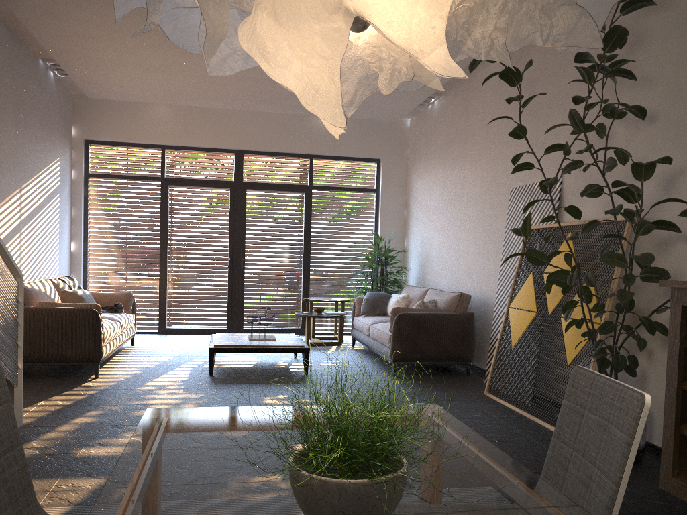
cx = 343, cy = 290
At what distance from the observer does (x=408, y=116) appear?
30.9ft

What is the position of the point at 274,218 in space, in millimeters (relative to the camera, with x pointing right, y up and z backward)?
(-1103, 1143, -9525)

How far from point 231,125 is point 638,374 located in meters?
7.01

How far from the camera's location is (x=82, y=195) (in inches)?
348

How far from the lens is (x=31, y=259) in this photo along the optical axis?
7046mm

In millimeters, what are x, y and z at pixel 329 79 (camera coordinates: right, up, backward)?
(-23, 350, -986)

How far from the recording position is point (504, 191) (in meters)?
6.25

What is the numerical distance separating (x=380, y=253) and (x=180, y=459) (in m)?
7.62

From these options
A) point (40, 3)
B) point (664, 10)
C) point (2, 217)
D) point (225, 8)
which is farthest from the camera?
point (2, 217)

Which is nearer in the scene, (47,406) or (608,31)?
(608,31)

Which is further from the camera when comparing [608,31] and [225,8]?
[608,31]

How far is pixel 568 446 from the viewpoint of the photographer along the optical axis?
68.9 inches

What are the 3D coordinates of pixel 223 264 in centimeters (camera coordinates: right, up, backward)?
(-190, 41, -941)

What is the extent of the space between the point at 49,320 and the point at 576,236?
4.72 meters

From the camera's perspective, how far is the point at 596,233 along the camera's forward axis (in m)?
4.66

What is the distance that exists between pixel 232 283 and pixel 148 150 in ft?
7.88

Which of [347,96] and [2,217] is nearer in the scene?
[347,96]

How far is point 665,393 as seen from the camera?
331 cm

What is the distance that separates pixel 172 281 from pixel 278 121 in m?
3.00

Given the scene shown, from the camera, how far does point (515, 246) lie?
584 cm

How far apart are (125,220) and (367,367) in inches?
184

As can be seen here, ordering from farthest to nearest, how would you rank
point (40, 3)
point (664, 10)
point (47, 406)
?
1. point (40, 3)
2. point (47, 406)
3. point (664, 10)

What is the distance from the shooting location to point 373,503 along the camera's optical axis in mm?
1081
